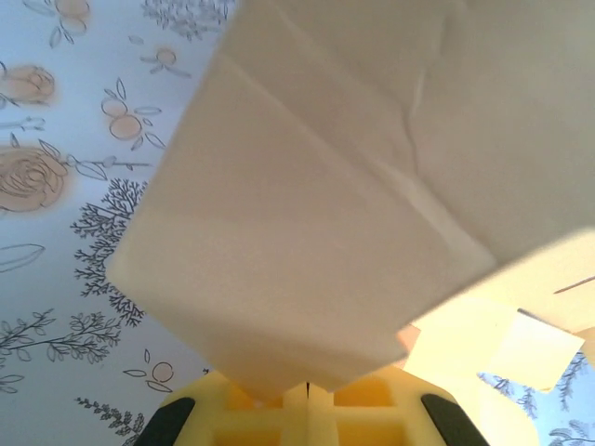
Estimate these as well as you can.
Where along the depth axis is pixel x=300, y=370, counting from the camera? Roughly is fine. ~6 centimetres.
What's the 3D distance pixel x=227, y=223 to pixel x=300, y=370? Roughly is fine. ~3 centimetres.
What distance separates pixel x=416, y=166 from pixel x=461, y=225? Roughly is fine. ~1 centimetre.
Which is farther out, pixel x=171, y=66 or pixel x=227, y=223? Pixel x=171, y=66.
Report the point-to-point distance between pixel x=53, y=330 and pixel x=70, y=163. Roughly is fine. ~6 centimetres.
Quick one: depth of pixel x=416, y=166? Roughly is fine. ~5 centimetres.
